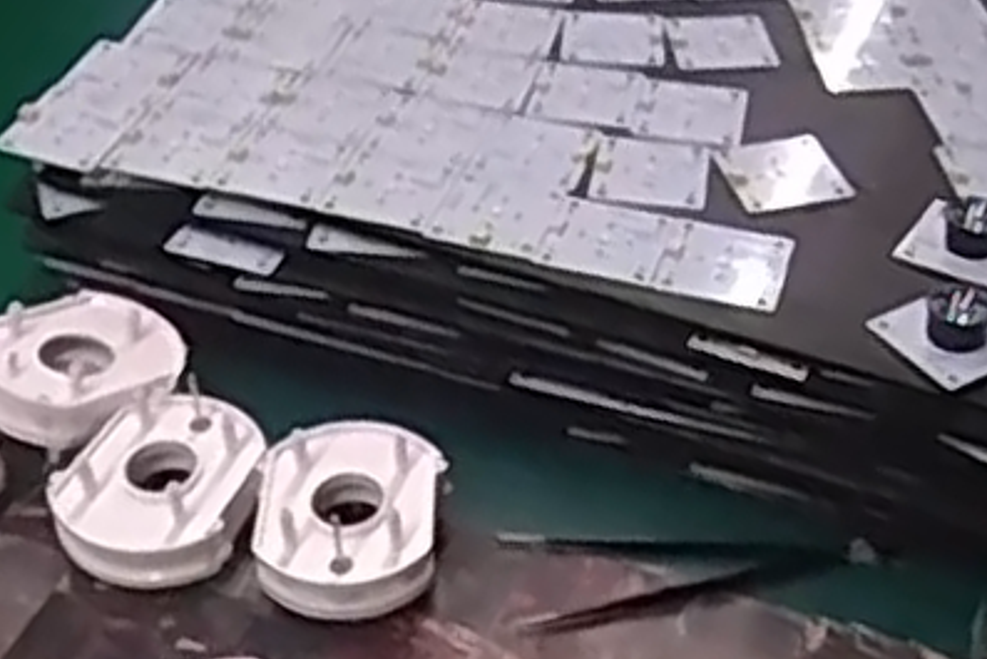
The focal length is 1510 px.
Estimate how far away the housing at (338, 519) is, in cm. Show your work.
Endpoints: (349, 420), (349, 621)
Actual span ≈ 6.8 cm
Span in pixels = 621 - 420 = 201 px
Distance from the camera = focal length * actual span / span in pixels = 1510 * 6.8 / 201 = 51.1 cm
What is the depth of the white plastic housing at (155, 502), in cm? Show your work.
Endpoints: (45, 490), (257, 490)
Actual span ≈ 7.3 cm
Span in pixels = 257 - 45 = 212 px
Distance from the camera = focal length * actual span / span in pixels = 1510 * 7.3 / 212 = 52.0 cm
